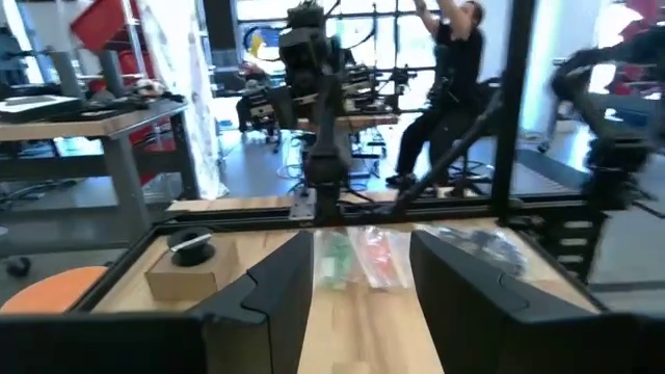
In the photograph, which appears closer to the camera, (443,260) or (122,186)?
(443,260)

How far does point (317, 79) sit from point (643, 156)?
27.05 inches

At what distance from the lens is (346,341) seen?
0.43 m

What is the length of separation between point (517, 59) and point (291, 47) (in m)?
0.42

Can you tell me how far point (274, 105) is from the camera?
0.47 metres

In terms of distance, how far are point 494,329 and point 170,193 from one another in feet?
9.95

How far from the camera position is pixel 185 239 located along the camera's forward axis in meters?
0.53

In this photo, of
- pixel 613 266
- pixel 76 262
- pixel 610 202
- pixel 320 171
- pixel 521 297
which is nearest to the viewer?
pixel 521 297

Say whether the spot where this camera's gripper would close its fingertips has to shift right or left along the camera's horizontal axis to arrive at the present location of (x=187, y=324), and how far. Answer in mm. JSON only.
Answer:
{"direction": "left", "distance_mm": 25}

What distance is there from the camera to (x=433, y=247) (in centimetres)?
9.0

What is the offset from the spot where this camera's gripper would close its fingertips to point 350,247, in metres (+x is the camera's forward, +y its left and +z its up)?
(0.488, -0.018, -0.083)

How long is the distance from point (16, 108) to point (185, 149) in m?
0.80

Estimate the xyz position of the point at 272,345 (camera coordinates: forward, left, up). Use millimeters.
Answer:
(59, 11, -27)

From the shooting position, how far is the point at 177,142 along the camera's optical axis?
73.18 inches

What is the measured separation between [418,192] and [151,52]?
2482 mm

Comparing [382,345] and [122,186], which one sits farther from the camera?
[122,186]

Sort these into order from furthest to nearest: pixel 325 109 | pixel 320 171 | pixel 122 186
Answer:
pixel 122 186
pixel 320 171
pixel 325 109

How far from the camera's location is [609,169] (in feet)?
2.28

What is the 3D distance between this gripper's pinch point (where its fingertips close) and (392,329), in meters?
0.38

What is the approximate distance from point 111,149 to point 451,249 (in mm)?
1415

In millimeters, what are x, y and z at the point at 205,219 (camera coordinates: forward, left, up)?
(758, 292, -67)

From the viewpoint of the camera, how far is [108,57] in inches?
55.61

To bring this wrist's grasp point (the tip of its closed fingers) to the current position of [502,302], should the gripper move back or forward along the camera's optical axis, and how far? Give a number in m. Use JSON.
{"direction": "back", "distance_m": 0.048}

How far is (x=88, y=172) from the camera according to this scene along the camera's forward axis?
1830mm

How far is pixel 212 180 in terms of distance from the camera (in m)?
3.10

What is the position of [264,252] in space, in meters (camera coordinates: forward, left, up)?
(0.634, 0.133, -0.119)

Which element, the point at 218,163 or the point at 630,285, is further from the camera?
the point at 218,163
